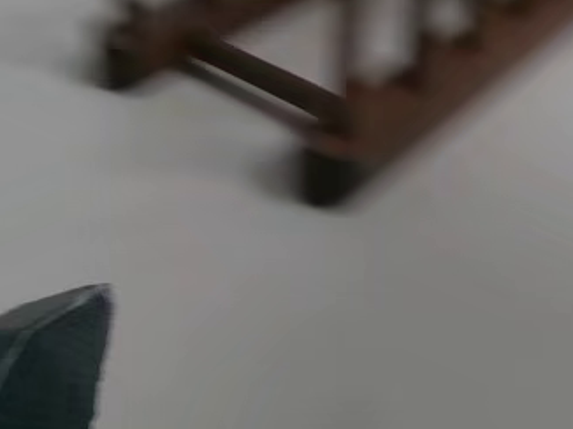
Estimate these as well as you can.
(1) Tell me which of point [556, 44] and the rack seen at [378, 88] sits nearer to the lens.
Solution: The rack seen at [378, 88]
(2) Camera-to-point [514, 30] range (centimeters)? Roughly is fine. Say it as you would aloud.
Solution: Twenty-five centimetres
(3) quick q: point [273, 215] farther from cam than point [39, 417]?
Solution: Yes
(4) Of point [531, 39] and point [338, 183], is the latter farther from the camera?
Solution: No
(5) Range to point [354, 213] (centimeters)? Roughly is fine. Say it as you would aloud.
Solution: Twenty centimetres
